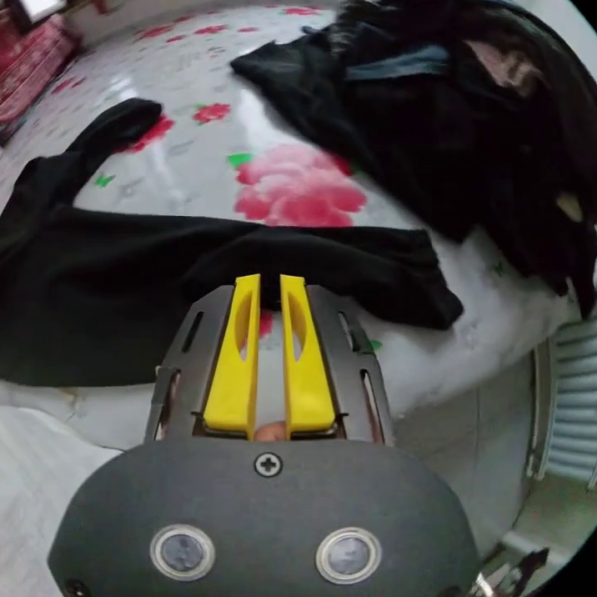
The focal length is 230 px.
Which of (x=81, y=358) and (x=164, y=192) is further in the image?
(x=164, y=192)

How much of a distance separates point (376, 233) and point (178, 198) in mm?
328

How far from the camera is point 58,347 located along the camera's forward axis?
0.763ft

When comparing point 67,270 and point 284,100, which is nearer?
point 67,270

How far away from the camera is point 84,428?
0.742 ft

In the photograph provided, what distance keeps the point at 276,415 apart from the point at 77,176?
22.88 inches

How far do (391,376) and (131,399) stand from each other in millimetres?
365

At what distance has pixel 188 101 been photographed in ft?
1.32

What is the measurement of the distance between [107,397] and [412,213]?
0.57 meters

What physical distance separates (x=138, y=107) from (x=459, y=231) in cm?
70.7

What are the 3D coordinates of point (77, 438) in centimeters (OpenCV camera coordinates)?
(-33.5, 23.5, 21.9)

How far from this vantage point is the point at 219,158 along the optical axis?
36.3 cm

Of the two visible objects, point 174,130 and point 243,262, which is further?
point 174,130

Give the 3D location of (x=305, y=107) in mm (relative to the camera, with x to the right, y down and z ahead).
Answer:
(31, -391, 386)

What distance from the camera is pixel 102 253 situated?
253 mm

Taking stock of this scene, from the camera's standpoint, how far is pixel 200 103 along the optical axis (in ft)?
1.32

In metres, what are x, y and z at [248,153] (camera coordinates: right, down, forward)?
(-0.084, -0.265, 0.370)

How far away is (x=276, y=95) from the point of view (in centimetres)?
38.0

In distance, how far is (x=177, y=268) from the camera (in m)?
0.28

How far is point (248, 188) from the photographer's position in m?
0.35

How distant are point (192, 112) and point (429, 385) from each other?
0.71m
